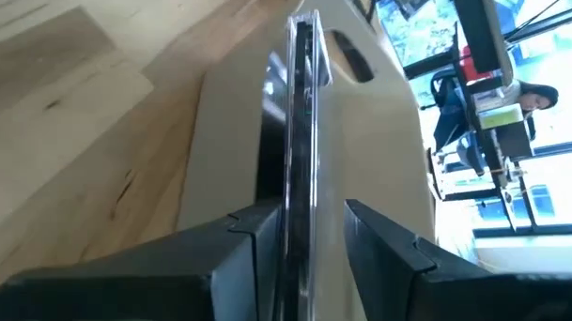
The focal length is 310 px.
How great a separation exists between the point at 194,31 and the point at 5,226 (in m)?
0.12

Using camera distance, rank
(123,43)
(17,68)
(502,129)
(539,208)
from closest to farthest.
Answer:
(17,68)
(123,43)
(502,129)
(539,208)

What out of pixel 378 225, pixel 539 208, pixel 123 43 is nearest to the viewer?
pixel 378 225

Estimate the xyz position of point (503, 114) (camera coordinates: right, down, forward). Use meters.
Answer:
(1.315, -0.280, 1.816)

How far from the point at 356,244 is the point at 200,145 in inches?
3.51

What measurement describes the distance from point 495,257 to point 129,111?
3812mm

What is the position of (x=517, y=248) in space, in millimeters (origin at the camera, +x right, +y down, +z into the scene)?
(2274, 865, 2971)

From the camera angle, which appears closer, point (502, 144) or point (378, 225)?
point (378, 225)

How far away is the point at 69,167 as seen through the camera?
11.0 centimetres

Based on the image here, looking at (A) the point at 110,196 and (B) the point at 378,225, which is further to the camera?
(A) the point at 110,196

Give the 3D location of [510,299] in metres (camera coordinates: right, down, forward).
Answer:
(0.027, 0.017, 0.037)

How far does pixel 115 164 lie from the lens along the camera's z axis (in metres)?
0.12

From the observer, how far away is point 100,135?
0.12m

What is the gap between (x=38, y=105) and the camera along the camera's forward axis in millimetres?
106

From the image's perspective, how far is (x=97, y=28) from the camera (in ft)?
0.41

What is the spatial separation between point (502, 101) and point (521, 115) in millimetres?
134

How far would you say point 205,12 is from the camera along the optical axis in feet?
0.58

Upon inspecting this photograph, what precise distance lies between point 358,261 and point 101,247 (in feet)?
0.31

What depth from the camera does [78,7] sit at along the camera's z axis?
122 millimetres

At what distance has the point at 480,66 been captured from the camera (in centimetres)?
71.0

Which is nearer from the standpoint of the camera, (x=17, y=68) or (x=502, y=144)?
(x=17, y=68)

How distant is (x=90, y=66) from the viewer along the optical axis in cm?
12.2

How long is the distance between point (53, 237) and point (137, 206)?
30 millimetres
